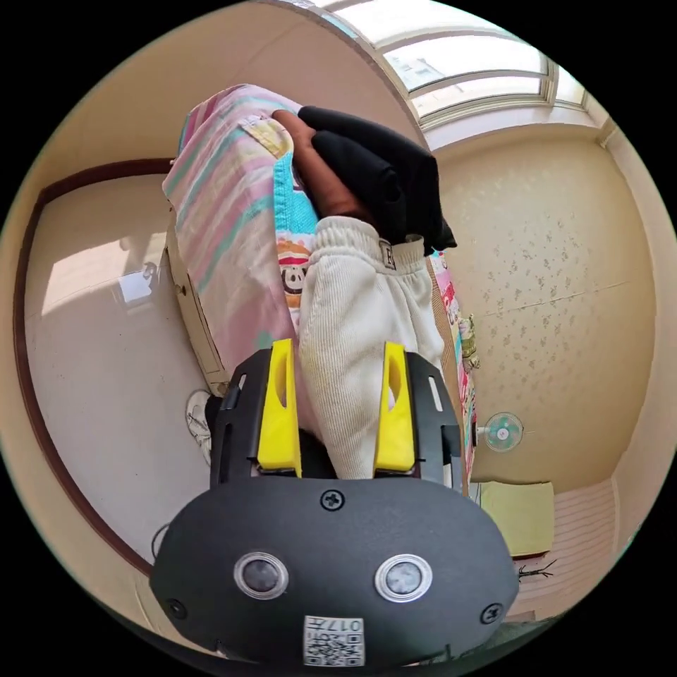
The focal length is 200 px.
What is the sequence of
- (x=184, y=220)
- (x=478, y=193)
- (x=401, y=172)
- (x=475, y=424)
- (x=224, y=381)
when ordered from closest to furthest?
(x=401, y=172) < (x=184, y=220) < (x=224, y=381) < (x=478, y=193) < (x=475, y=424)

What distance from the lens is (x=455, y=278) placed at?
64.21 inches

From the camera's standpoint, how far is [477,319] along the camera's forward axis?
1633 mm

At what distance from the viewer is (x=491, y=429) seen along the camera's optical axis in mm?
1565

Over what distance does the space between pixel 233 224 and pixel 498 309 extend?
80.41 inches

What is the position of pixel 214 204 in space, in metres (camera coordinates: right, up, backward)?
(-0.212, 0.236, -0.238)

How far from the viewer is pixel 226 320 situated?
314mm

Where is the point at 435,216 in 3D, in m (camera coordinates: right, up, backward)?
(0.170, 0.236, -0.292)

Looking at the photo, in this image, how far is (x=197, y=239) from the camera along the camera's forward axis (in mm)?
296

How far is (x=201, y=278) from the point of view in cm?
34.1

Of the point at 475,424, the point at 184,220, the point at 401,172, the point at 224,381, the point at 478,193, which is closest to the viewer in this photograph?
the point at 401,172

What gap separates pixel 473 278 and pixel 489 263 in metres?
0.212

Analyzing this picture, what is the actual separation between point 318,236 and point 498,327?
199.6 centimetres

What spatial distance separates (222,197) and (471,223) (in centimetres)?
197.2

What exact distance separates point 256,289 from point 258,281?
12 millimetres

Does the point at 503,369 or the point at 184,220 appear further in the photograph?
the point at 503,369

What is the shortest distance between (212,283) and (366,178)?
1.026 feet

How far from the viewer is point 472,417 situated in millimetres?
1666

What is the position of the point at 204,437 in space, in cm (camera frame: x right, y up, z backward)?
(-53.1, -35.1, -60.6)

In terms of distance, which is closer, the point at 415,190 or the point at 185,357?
the point at 415,190

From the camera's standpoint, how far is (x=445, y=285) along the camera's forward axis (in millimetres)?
1299

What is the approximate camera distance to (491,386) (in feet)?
5.626

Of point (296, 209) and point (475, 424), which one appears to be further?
point (475, 424)
